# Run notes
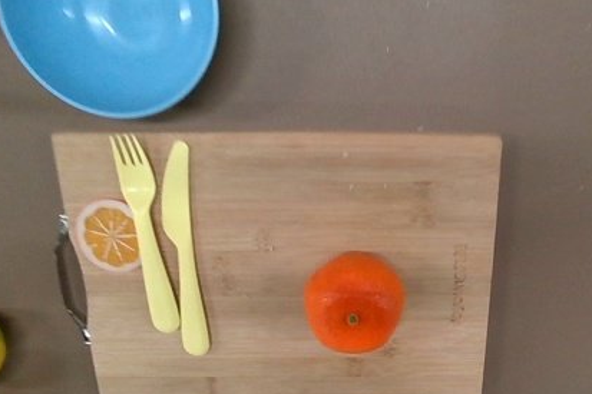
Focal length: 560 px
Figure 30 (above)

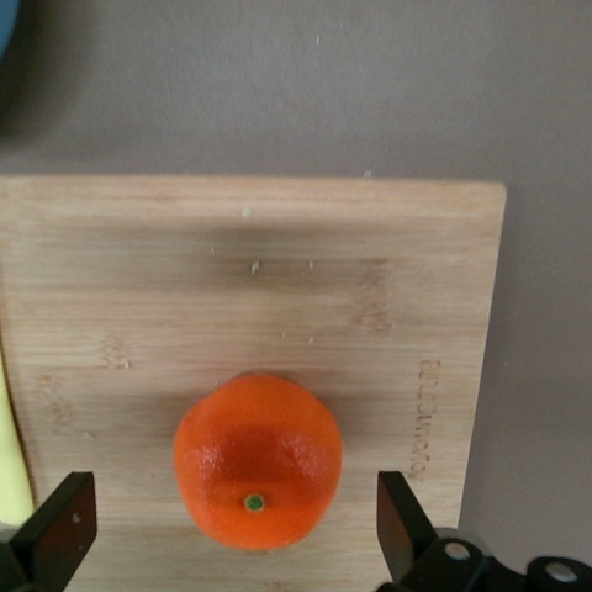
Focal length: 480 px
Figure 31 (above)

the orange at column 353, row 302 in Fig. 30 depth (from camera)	39.2 centimeters
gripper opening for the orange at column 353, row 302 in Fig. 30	7.4 centimeters
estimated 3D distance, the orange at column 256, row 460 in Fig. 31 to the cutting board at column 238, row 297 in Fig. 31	7.4 centimeters
